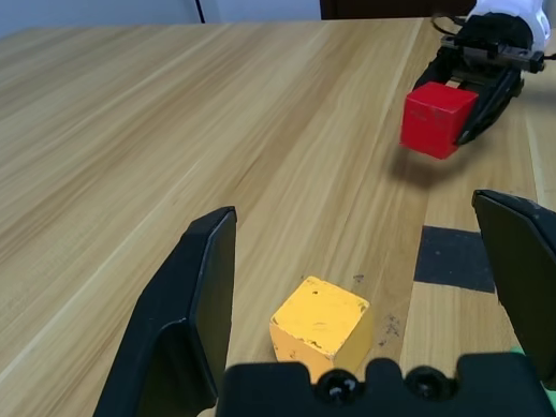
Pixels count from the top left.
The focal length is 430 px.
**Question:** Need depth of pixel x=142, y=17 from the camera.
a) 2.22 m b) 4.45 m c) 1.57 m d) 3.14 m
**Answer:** c)

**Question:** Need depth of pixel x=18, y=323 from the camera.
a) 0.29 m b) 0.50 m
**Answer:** a)

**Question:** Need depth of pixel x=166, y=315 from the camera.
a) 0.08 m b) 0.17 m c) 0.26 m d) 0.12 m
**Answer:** a)

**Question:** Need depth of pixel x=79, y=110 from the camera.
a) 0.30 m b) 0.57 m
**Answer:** b)

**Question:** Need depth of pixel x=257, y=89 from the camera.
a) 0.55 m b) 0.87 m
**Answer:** a)

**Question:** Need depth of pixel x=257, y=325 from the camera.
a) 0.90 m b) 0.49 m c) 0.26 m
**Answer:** c)

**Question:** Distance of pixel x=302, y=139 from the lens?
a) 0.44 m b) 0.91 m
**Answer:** a)

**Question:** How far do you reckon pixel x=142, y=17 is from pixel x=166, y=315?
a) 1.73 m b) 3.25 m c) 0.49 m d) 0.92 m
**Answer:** a)

